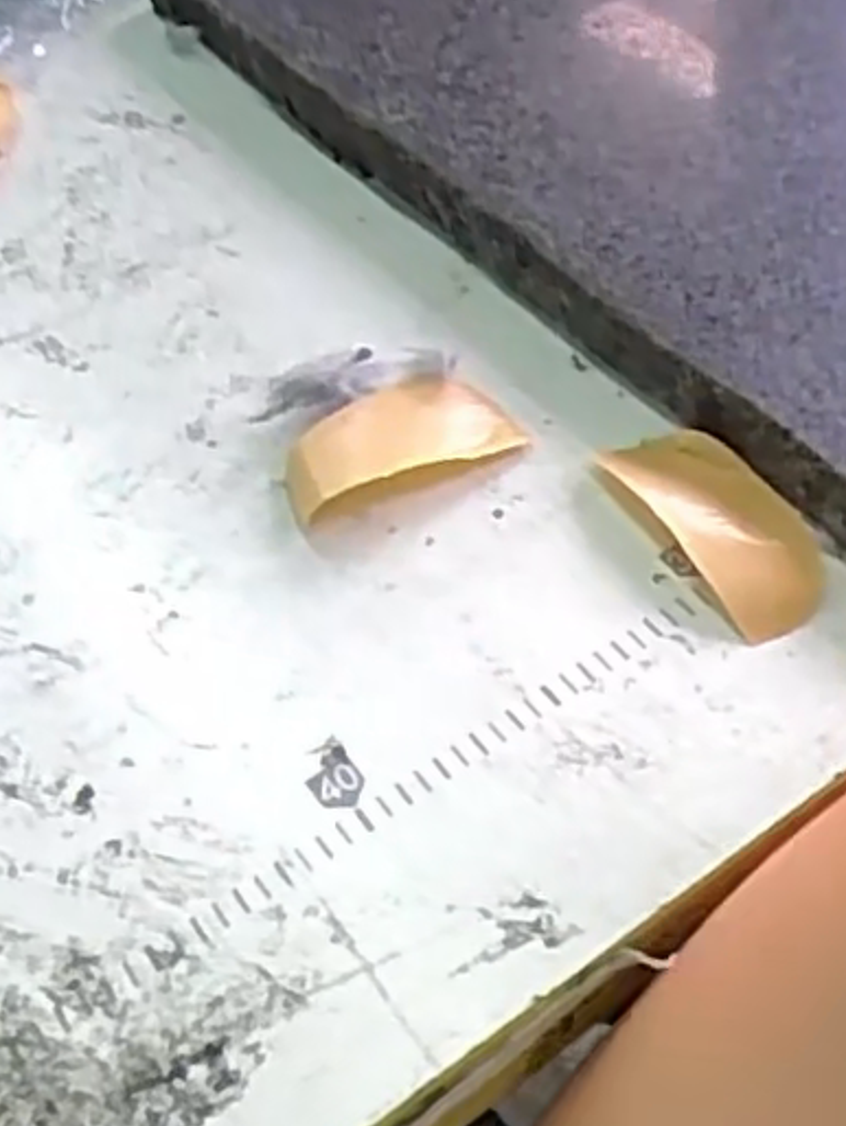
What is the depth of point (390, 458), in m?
0.345
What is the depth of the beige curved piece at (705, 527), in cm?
32.8
